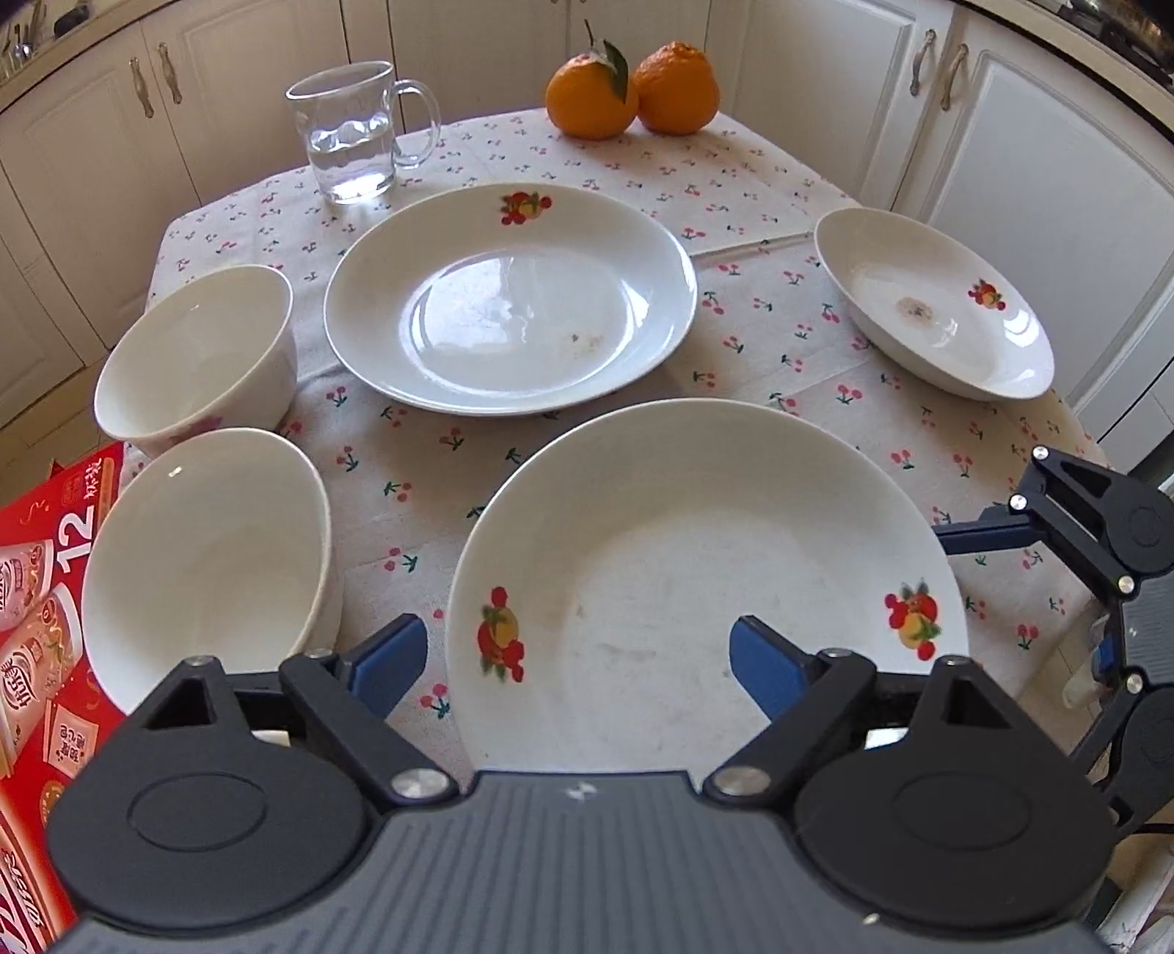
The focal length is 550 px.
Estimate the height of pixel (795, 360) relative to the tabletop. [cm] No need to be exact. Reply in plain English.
Pixel (795, 360) is 0 centimetres above the tabletop.
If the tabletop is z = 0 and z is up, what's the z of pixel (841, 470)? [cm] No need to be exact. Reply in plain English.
Pixel (841, 470) is 3 centimetres above the tabletop.
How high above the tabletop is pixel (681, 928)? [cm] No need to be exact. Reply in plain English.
Measured up from the tabletop, pixel (681, 928) is at 14 centimetres.
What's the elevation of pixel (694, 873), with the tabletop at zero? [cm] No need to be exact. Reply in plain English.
Relative to the tabletop, the height of pixel (694, 873) is 13 centimetres.
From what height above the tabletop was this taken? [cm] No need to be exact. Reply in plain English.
The lens's height over the tabletop is 19 centimetres.
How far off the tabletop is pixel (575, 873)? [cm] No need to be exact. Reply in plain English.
Pixel (575, 873) is 13 centimetres above the tabletop.
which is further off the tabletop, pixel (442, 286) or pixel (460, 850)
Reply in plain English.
Of pixel (442, 286) and pixel (460, 850), pixel (460, 850) is higher.
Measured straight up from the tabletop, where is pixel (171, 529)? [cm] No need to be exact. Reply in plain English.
Pixel (171, 529) is 3 centimetres above the tabletop.
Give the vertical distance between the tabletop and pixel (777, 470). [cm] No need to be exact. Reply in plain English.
Relative to the tabletop, the height of pixel (777, 470) is 2 centimetres.
